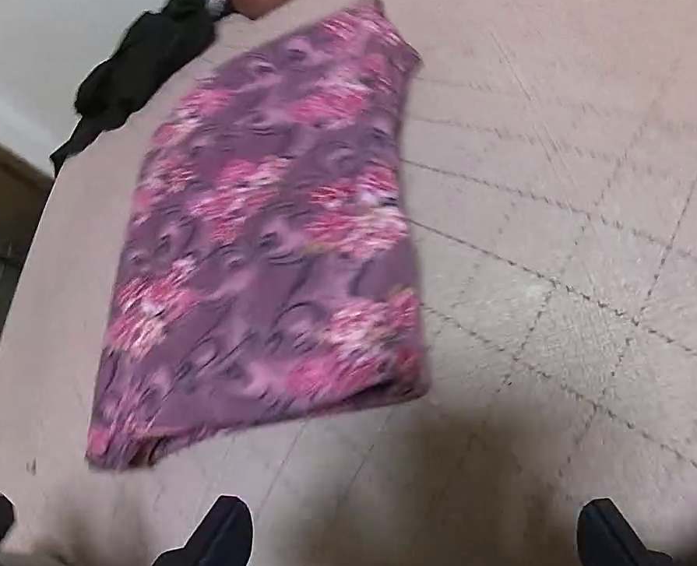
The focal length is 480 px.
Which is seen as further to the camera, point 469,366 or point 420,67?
point 420,67

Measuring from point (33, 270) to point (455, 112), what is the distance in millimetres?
700

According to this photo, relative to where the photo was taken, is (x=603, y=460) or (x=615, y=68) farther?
(x=615, y=68)

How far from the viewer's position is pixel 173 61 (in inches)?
24.10

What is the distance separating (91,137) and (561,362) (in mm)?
835

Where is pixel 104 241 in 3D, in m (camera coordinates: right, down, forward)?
(-0.269, -0.055, 0.484)

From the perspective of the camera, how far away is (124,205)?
49.9 cm

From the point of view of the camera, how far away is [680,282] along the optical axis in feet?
0.469

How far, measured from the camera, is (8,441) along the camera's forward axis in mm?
450

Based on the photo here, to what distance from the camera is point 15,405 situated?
18.67 inches

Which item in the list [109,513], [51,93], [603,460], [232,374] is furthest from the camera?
[51,93]

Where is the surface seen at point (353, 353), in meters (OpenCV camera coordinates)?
(0.002, 0.027, 0.183)

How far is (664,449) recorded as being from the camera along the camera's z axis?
4.81 inches

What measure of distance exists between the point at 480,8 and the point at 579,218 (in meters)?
0.228

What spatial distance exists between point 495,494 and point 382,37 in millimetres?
265

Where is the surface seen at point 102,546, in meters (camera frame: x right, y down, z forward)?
(-0.174, 0.165, 0.258)

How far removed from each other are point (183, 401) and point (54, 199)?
74.6 cm

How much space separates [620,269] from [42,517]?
0.456 meters

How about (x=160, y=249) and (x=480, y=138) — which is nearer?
(x=480, y=138)

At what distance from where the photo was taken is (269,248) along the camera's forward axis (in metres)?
0.234

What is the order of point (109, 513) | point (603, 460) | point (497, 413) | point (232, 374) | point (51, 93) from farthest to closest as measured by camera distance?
point (51, 93) > point (109, 513) > point (232, 374) > point (497, 413) > point (603, 460)

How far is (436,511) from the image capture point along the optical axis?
0.515 ft

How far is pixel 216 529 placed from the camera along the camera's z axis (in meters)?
0.089
